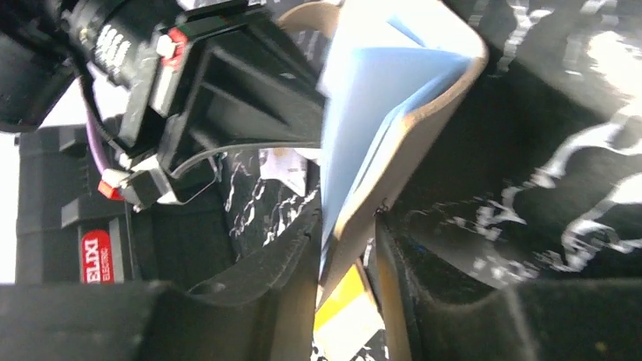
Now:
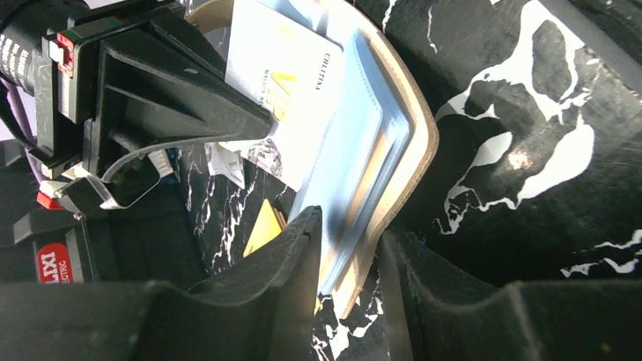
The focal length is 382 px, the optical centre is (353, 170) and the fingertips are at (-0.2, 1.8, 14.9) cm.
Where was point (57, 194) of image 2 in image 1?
[122, 184]
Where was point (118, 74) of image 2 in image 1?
[214, 72]
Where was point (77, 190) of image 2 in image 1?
[139, 182]
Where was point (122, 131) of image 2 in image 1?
[203, 128]
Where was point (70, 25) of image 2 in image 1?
[179, 21]
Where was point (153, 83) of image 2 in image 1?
[245, 84]
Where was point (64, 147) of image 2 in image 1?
[146, 139]
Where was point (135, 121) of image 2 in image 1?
[215, 120]
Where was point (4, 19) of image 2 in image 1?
[111, 11]
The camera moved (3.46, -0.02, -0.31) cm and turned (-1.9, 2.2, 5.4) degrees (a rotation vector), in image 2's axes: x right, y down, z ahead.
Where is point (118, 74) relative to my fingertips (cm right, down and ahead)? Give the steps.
Same point in image 1: (214, 72)
Lens distortion: small
With the camera's turn undone = (214, 72) rotated by (1.9, -2.2, -5.4) degrees = (186, 71)
Disparity in x = 186 - 118 = 68 px
Pixels from centre = 186 - 353 = -167 px
Depth = (focal length · move right - pixels from centre · move ahead) / disparity = (382 · 3.46 - (-167) · (-0.31)) / 68 = (1321.72 - 51.77) / 68 = 1269.95 / 68 = 18.7 cm
Right of the camera = (x - centre x) · depth / focal length = (118 - 353) · 18.7 / 382 = -11.5 cm
Down from the camera = (y - centre y) · depth / focal length = (74 - 170) · 18.7 / 382 = -4.7 cm
From the fingertips = (right, down, depth) - fingertips = (-11.5, -4.7, 18.7) - (-0.2, 1.8, 14.9) = (-11.3, -6.5, 3.8) cm
Would the fingertips close on that exact spot? no
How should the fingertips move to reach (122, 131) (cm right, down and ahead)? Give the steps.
Same point in image 1: (203, 128)
Lens distortion: small
With the camera's turn undone = (203, 128) rotated by (1.9, -2.2, -5.4) degrees = (181, 130)
Disparity in x = 181 - 122 = 59 px
Pixels from centre = 181 - 353 = -172 px
Depth = (focal length · move right - pixels from centre · move ahead) / disparity = (382 · 3.46 - (-172) · (-0.31)) / 59 = (1321.72 - 53.32) / 59 = 1268.4 / 59 = 21.5 cm
Right of the camera = (x - centre x) · depth / focal length = (122 - 353) · 21.5 / 382 = -13.0 cm
Down from the camera = (y - centre y) · depth / focal length = (131 - 170) · 21.5 / 382 = -2.2 cm
From the fingertips = (right, down, depth) - fingertips = (-13.0, -2.2, 21.5) - (-0.2, 1.8, 14.9) = (-12.8, -4.0, 6.6) cm
Would the fingertips close on that exact spot? no
